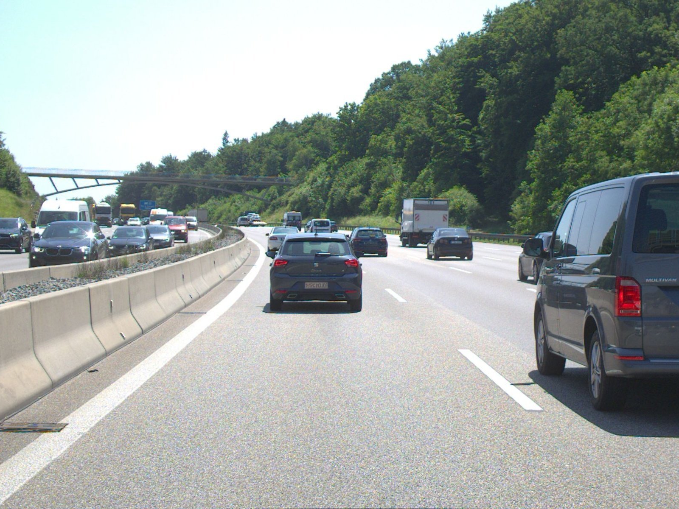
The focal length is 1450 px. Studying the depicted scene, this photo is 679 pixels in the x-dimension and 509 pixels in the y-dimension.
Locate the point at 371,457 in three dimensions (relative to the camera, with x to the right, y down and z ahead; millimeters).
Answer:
(214, 1357, 9761)

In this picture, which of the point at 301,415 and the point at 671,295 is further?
the point at 301,415

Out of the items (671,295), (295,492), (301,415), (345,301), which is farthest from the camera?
(345,301)

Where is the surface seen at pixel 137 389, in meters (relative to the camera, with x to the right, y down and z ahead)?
(-1.91, 1.27, 13.78)

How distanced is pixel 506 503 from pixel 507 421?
349 centimetres

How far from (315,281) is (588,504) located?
1670 cm

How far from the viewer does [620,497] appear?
8.40 m

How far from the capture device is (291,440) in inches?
417

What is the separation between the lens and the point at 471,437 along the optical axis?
1077 cm

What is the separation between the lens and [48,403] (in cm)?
1259

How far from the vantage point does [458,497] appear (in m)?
8.36

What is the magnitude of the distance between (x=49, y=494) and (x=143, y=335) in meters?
11.0

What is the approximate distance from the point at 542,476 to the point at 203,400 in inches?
185

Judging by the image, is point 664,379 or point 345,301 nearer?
point 664,379

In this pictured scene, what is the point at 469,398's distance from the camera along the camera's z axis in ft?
43.8

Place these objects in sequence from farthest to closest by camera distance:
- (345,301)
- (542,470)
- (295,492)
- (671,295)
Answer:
(345,301) > (671,295) > (542,470) > (295,492)

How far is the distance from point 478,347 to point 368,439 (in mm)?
8358

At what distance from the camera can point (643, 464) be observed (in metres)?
9.55

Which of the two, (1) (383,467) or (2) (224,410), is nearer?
(1) (383,467)

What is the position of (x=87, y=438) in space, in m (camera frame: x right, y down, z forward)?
(-1.82, 1.33, 10.57)

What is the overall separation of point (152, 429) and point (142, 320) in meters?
9.05

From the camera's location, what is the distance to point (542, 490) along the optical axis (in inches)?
339

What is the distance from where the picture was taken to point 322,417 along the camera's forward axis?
12.1 metres
